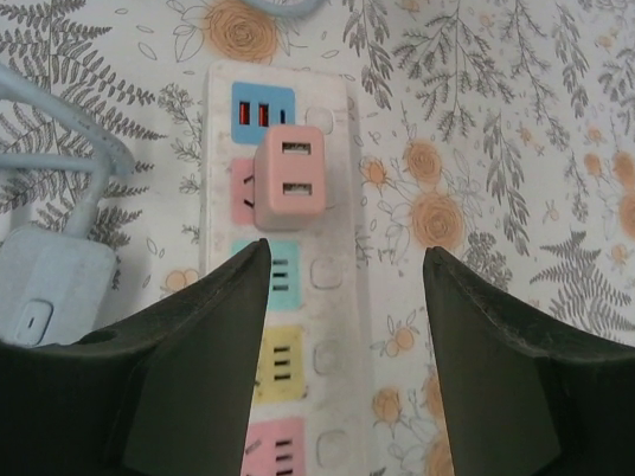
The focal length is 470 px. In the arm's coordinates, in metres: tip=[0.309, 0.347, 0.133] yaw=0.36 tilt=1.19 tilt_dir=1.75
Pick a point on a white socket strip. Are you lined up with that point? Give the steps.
White socket strip: pixel (329, 405)
Spot straight below the gripper: (261, 286)
Gap right in the picture: about 0.030 m
Gap up in the picture: about -0.058 m
Picture right, in the arm's axes = (cos(yaw), sin(yaw)) = (cos(0.36), sin(0.36)) = (0.936, 0.352)
Picture up, in the arm's axes = (-sin(yaw), cos(yaw)) = (-0.352, 0.936)
Move = gap right * picture right + gap up * picture up = 0.030 * (0.936, 0.352) + (-0.058) * (-0.352, 0.936) = (0.048, -0.044) m
Goal = tip + move = (0.309, 0.347) + (0.048, -0.044) = (0.357, 0.303) m
Distance to move = sqrt(0.048^2 + (-0.044)^2) = 0.065 m
Lined up (within 0.02 m)? 0.065 >= 0.02, so no
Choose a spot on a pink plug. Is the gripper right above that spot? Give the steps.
Pink plug: pixel (290, 161)
Spot straight below the gripper: (261, 286)
Gap right in the picture: about -0.007 m, after correcting for the viewing angle (in raw pixels, the point is right of the landing spot)
Gap up in the picture: about 0.046 m
Picture right, in the arm's axes = (cos(yaw), sin(yaw)) = (cos(0.36), sin(0.36)) = (0.936, 0.352)
Picture up, in the arm's axes = (-sin(yaw), cos(yaw)) = (-0.352, 0.936)
Move = gap right * picture right + gap up * picture up = -0.007 * (0.936, 0.352) + 0.046 * (-0.352, 0.936) = (-0.023, 0.041) m
Goal = tip + move = (0.309, 0.347) + (-0.023, 0.041) = (0.286, 0.388) m
Distance to move = sqrt((-0.023)^2 + 0.041^2) = 0.047 m
Lined up (within 0.02 m)? 0.047 >= 0.02, so no
